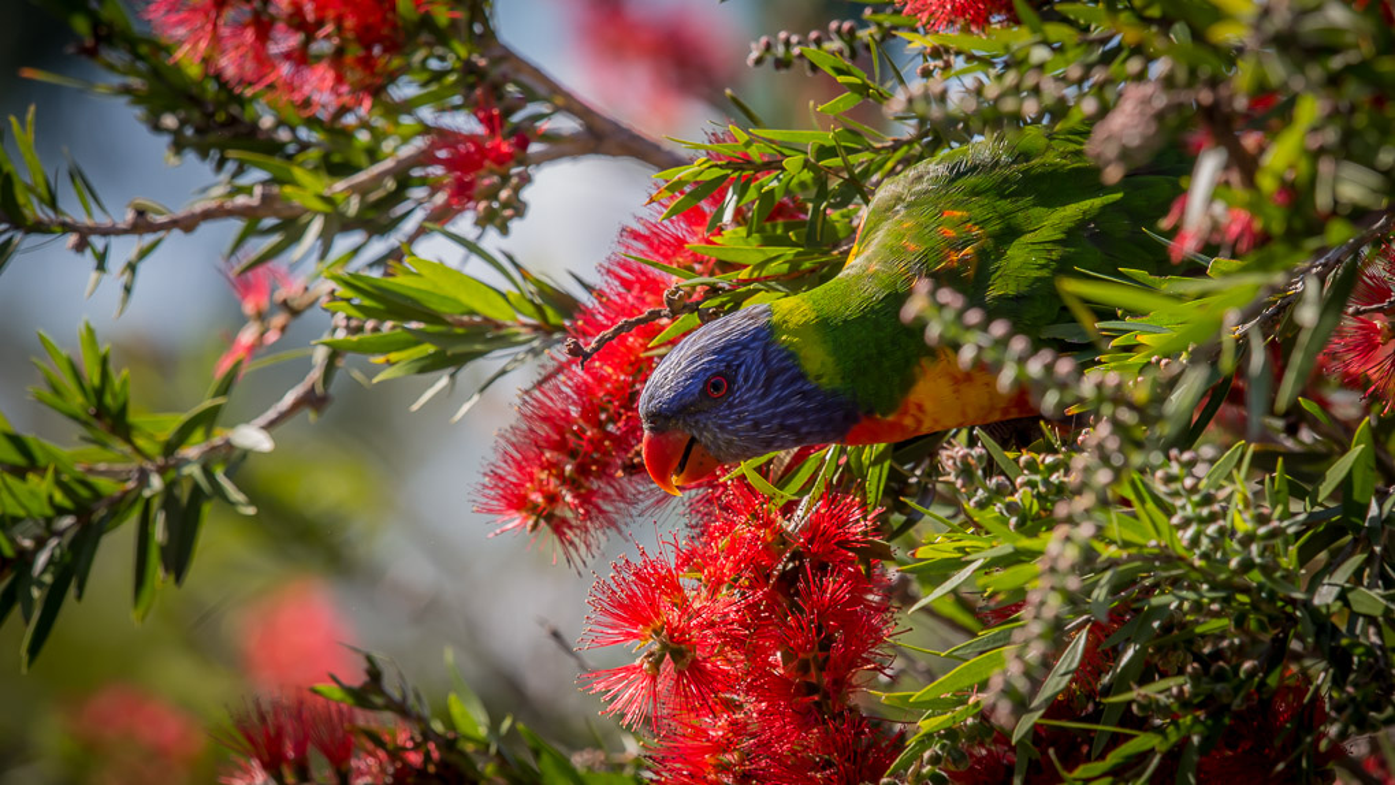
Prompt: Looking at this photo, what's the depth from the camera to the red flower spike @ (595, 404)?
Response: 277mm

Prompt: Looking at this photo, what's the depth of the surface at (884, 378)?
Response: 259mm

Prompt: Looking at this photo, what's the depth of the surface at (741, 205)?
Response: 264mm

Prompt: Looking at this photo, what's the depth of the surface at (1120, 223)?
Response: 257mm

